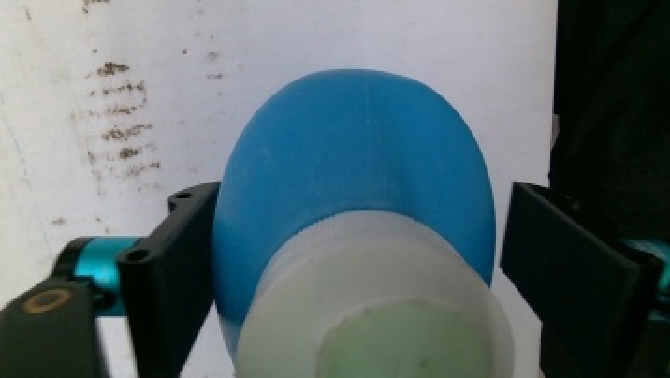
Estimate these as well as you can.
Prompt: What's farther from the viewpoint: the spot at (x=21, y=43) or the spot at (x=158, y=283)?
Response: the spot at (x=21, y=43)

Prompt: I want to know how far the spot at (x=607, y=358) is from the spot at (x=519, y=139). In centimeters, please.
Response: approximately 18.4cm

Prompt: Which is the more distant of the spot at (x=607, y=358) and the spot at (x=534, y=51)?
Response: the spot at (x=534, y=51)

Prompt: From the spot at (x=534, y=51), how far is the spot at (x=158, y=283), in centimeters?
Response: approximately 22.8cm

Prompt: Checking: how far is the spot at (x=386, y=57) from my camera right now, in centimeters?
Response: approximately 22.2cm

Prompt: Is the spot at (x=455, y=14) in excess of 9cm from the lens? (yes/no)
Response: yes

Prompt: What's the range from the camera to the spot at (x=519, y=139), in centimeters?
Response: approximately 23.6cm

